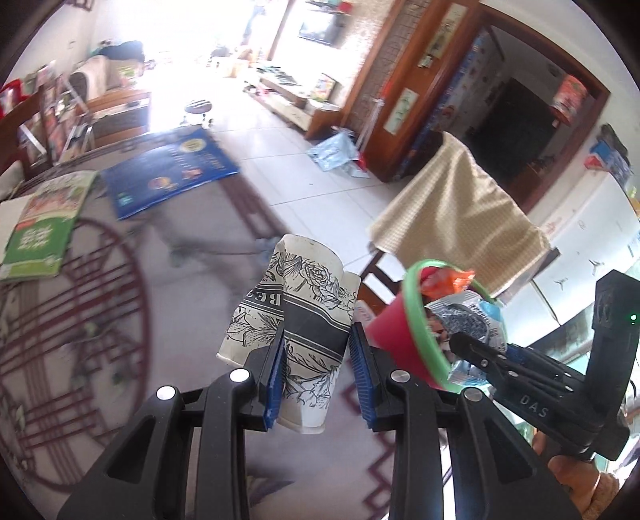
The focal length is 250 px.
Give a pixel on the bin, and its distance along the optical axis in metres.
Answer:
[390,336], 0.351 metres

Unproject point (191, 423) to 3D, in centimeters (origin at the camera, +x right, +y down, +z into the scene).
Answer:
(-4.3, 5.1, 6.1)

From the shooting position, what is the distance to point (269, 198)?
1.585 meters

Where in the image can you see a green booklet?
(44, 228)

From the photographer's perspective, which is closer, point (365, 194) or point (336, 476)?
point (336, 476)

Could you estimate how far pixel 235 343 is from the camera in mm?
117

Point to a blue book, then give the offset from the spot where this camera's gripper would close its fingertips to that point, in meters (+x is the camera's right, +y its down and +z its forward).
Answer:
(172, 172), offset (-0.281, -0.219, 0.249)

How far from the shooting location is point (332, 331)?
0.359 feet

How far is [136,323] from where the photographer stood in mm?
230

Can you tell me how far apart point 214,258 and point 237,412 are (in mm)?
293

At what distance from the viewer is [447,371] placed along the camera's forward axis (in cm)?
26.7

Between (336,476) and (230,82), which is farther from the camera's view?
(230,82)

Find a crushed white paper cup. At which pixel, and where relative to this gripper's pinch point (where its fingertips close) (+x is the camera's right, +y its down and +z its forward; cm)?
(296, 316), offset (-1.0, -1.4, -2.4)

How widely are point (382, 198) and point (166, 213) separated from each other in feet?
6.552

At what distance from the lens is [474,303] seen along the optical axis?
180 mm

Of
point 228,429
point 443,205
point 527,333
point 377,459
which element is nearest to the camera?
point 228,429

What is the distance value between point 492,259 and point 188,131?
0.852 m

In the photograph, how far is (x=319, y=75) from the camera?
7.466 feet

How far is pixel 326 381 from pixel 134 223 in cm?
37.5

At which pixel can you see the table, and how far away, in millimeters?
(192, 328), 256 millimeters

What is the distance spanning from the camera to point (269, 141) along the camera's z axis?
2.089 metres

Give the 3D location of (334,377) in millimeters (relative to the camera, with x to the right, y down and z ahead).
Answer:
(7, 53, 113)
